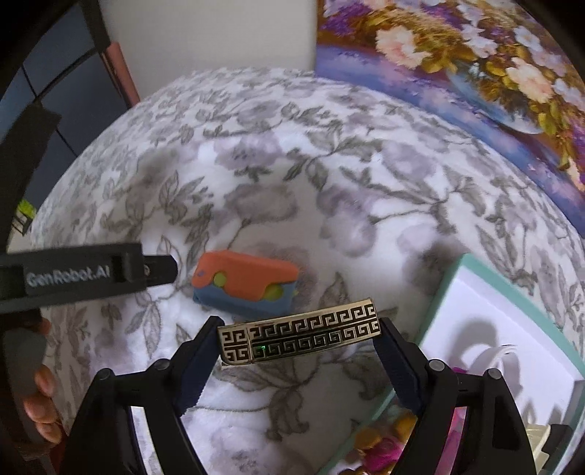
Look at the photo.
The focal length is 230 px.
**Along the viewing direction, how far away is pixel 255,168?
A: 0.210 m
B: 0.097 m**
A: 0.210 m

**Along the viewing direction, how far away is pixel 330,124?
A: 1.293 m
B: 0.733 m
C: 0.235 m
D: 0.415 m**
C: 0.235 m

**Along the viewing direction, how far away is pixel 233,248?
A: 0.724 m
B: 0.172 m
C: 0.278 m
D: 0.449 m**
B: 0.172 m

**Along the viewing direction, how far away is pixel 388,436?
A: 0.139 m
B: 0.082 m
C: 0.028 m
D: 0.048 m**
B: 0.082 m

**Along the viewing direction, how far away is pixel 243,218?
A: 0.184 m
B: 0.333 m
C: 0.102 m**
A: 0.184 m

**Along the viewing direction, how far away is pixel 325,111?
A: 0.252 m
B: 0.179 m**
A: 0.252 m

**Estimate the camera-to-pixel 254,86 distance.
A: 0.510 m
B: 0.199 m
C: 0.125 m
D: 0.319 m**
D: 0.319 m

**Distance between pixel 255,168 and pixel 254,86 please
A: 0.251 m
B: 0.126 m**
A: 0.251 m

